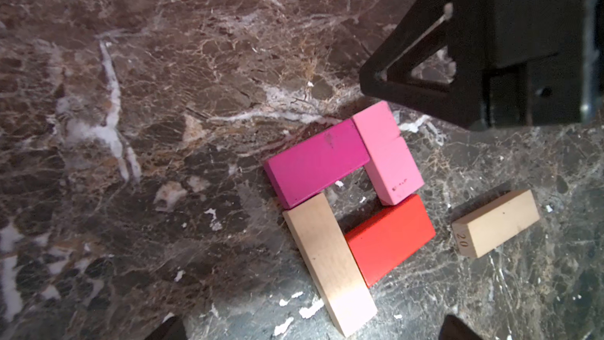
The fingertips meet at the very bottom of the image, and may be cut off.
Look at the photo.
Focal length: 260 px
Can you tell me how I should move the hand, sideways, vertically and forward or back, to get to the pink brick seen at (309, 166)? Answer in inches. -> left by 0.0, up by 1.0, forward by 3.1
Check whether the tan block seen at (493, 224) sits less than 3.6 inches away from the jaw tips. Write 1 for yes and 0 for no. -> 0
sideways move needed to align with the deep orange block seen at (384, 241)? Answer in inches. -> right by 1.8
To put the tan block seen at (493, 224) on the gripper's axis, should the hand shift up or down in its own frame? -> down
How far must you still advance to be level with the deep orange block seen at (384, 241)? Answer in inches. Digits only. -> 2.6
